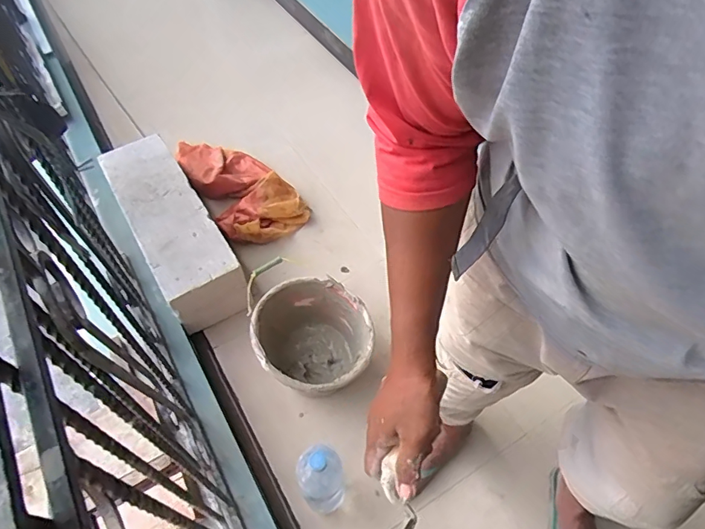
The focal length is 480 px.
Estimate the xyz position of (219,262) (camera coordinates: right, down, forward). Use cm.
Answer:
(-34.0, -0.4, 121.6)

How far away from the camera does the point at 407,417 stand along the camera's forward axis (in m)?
0.471

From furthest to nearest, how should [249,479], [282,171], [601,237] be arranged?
1. [282,171]
2. [249,479]
3. [601,237]

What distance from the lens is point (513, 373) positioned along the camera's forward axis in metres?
0.644

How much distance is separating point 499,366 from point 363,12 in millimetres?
459

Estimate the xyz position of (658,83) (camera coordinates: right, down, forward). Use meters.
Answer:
(0.123, -0.073, 0.200)

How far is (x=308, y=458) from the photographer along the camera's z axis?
33.89 inches

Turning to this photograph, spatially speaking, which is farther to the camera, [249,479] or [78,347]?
[249,479]

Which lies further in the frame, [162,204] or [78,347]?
[162,204]

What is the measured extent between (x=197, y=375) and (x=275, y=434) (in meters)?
0.241

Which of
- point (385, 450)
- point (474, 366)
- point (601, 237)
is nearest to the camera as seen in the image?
point (601, 237)

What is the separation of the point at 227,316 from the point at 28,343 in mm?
1019

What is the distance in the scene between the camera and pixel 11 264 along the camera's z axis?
0.390 meters

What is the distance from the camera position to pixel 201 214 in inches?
51.56

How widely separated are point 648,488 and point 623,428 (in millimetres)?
90

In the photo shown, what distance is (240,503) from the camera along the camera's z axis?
3.250 feet

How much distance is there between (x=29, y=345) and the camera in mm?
343

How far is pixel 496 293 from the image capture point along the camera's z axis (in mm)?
551

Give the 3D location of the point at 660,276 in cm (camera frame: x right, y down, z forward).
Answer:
(16.7, 0.6, 27.2)

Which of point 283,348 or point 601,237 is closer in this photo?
point 601,237

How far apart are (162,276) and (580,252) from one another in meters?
1.077

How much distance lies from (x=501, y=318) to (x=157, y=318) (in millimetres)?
986

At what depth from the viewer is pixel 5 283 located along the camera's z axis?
364 mm
